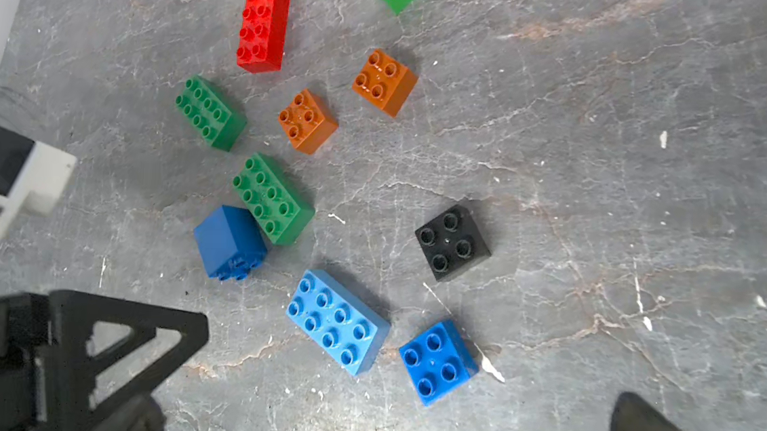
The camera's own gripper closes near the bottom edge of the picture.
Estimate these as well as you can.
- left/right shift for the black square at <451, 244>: Right by 0.036 meters
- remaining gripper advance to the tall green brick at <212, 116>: 0.280 meters
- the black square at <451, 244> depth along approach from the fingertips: 0.152 meters
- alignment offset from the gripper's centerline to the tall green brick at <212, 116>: Left by 0.144 meters and down by 0.051 meters
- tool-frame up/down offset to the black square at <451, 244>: Down by 0.072 meters
